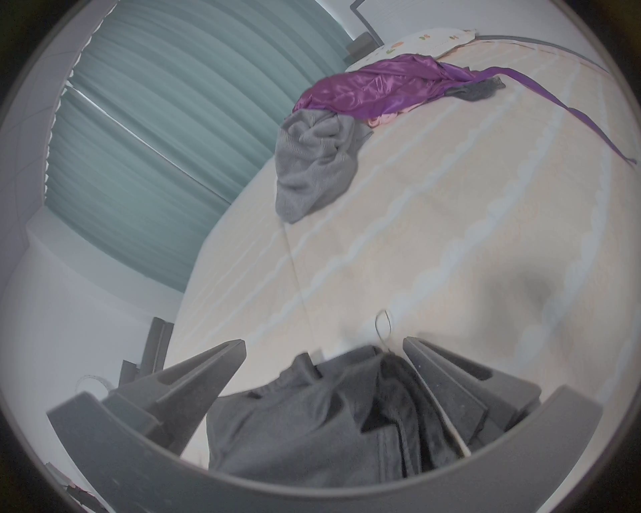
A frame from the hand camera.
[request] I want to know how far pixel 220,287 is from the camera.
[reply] Roughly 41.2 cm
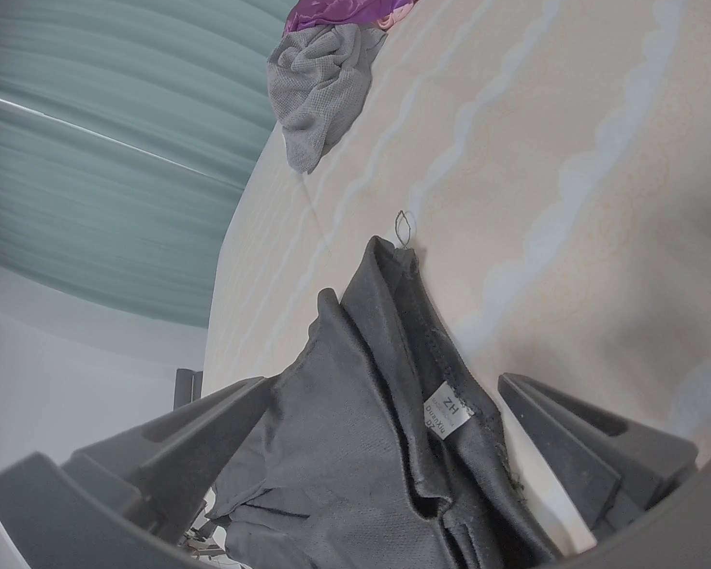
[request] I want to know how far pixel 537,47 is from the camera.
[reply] Roughly 7.9 cm
